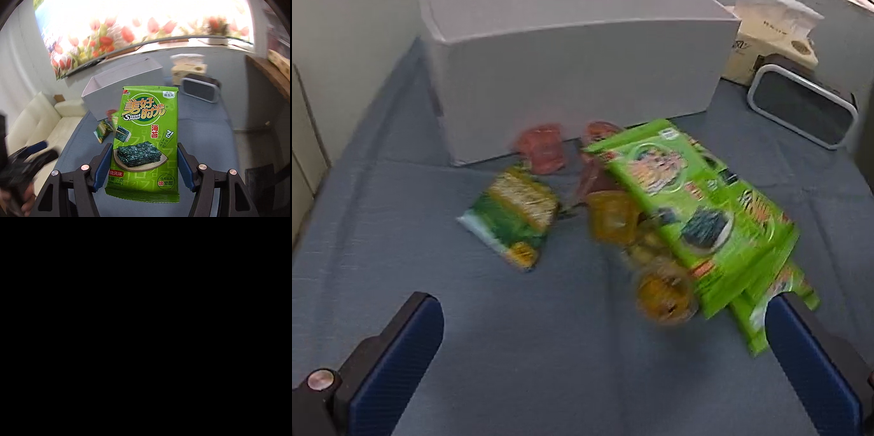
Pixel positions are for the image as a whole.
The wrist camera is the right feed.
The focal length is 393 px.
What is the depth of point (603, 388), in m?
0.22
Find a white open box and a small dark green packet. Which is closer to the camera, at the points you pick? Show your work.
White open box: at (577, 73), depth ~ 31.0 cm
Small dark green packet: at (516, 216), depth ~ 28.2 cm
Comparison: 28.2 < 31.0
Closer: small dark green packet
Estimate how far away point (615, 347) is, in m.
0.24
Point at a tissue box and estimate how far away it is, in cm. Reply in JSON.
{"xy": [771, 41], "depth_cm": 44.4}
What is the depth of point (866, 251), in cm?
33.3
